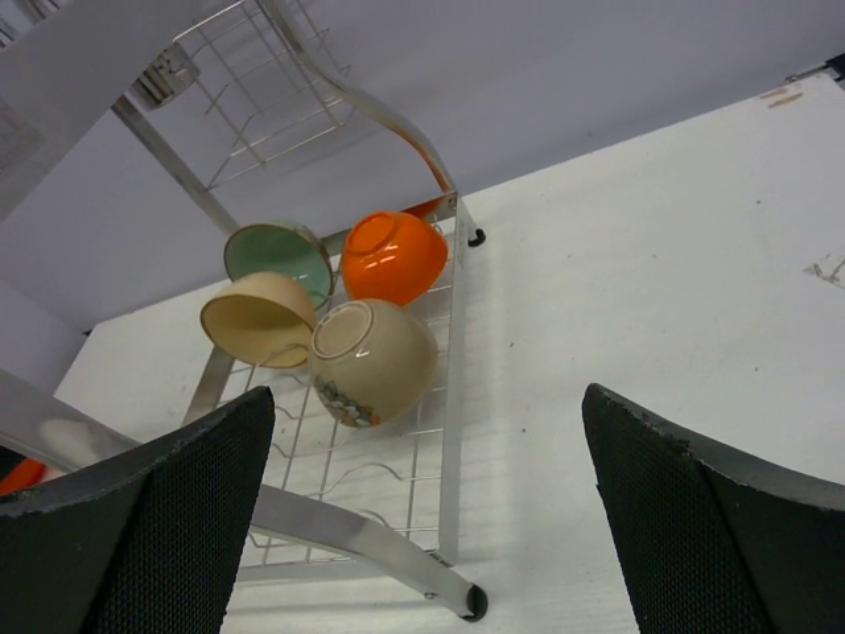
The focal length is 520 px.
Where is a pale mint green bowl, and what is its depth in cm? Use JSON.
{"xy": [277, 258], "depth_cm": 54.0}
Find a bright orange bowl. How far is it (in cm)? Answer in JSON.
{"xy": [394, 255], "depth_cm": 48.8}
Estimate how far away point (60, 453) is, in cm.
18.1
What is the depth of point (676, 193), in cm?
50.9
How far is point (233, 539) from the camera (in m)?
0.12
